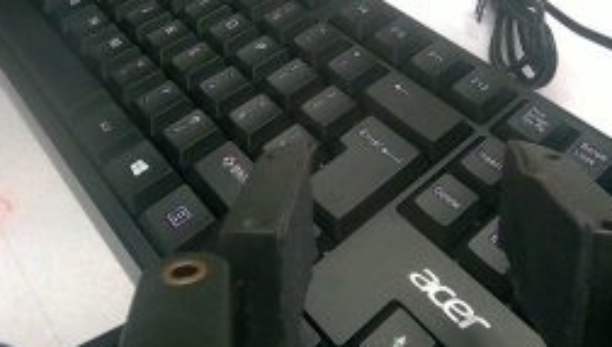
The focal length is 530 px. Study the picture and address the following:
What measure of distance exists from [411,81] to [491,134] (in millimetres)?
32

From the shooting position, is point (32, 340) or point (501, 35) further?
point (501, 35)

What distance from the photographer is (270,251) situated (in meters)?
0.07

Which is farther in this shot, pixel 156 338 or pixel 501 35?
pixel 501 35

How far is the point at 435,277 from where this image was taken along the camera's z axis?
0.13 meters

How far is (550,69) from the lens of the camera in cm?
17.7

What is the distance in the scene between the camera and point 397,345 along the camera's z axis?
0.12 metres

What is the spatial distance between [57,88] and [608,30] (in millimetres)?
220

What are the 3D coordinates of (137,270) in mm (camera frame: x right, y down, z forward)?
(-50, 29, 165)

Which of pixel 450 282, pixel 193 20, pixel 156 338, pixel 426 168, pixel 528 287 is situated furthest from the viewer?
pixel 193 20

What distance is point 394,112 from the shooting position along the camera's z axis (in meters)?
0.16

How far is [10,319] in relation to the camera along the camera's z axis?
0.530ft

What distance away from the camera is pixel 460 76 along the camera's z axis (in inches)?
6.81

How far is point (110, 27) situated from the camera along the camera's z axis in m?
0.21

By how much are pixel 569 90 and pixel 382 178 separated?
0.311 feet

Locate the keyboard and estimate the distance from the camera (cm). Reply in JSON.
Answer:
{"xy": [212, 47], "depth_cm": 20.2}

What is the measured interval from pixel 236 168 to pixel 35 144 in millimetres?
90

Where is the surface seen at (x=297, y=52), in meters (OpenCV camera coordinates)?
(-0.003, -0.044, 0.190)
